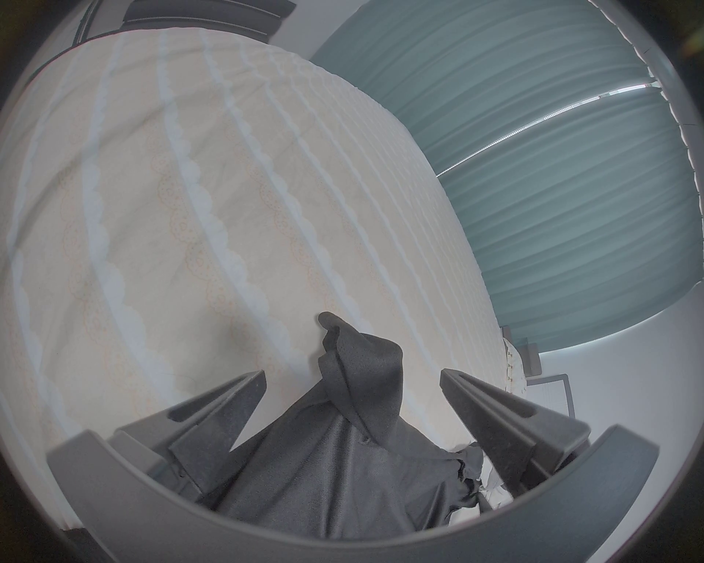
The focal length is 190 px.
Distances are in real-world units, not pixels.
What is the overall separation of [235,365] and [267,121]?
0.847ft

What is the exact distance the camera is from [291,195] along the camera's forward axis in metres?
0.17

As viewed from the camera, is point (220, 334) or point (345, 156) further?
point (345, 156)

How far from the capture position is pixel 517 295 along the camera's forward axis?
115.2cm

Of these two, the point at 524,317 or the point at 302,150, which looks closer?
the point at 302,150

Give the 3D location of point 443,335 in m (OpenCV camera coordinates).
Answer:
(0.172, 0.099, 0.326)

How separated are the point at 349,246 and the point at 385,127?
0.61m

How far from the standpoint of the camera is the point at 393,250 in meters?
0.28

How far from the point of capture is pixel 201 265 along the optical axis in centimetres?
10.5

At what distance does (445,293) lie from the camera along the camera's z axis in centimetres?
39.1

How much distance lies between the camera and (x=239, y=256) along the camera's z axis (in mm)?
125

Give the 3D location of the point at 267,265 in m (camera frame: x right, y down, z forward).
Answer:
(-0.064, -0.012, 0.139)

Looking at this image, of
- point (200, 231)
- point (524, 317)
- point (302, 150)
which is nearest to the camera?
point (200, 231)

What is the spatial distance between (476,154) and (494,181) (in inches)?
8.43

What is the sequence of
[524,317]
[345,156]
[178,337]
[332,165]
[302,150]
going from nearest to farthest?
[178,337] → [302,150] → [332,165] → [345,156] → [524,317]

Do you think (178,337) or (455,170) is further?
(455,170)

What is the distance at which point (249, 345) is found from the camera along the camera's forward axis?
11.4cm

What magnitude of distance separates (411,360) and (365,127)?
515mm

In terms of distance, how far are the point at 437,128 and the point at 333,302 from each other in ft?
4.75

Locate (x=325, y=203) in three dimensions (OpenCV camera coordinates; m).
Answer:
(-0.029, -0.088, 0.204)

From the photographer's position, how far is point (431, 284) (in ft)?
1.14

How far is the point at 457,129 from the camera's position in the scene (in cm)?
92.2

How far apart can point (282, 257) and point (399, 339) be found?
165mm
